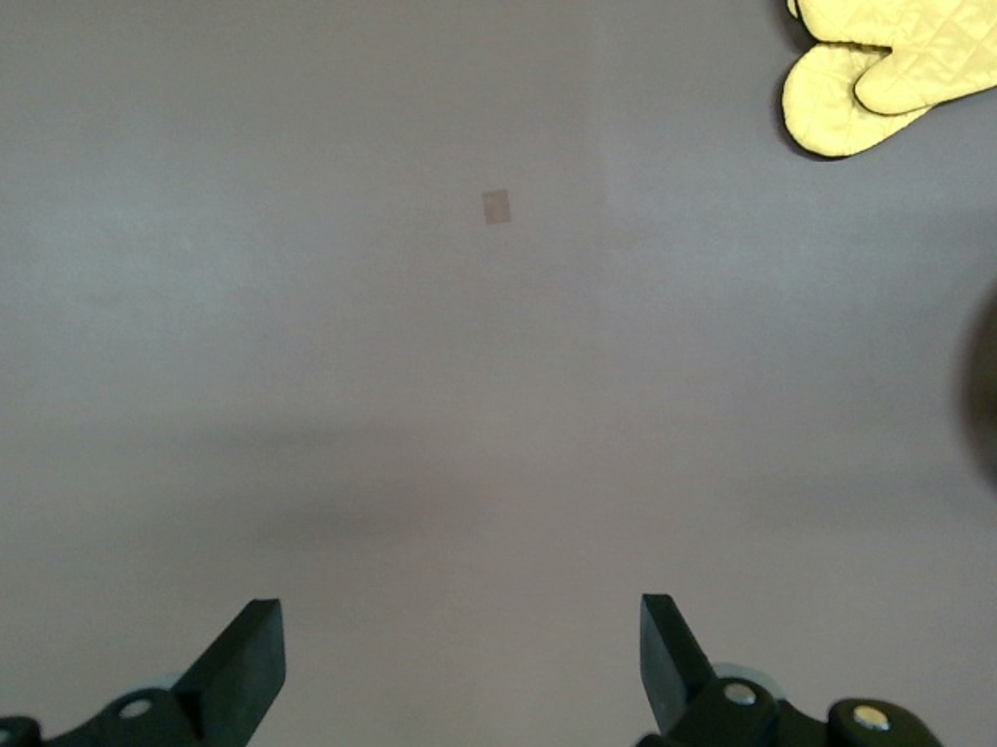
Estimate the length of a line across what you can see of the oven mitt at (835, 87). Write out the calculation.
Actual size ≈ 9.9 cm
Opposite edges: (809, 51), (876, 143)
Apparent size = √((876 − 809)² + (143 − 51)²) = 114 px
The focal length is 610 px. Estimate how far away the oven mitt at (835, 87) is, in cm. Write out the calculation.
Distance from the camera = focal length × actual size ÷ apparent size = 610 × 9.9 ÷ 114 = 53.0 cm
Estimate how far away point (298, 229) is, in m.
0.56
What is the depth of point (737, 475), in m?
0.57
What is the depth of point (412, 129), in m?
0.55
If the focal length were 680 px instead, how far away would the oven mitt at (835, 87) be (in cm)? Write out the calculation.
Distance from the camera = focal length × actual size ÷ apparent size = 680 × 9.9 ÷ 114 = 59.1 cm
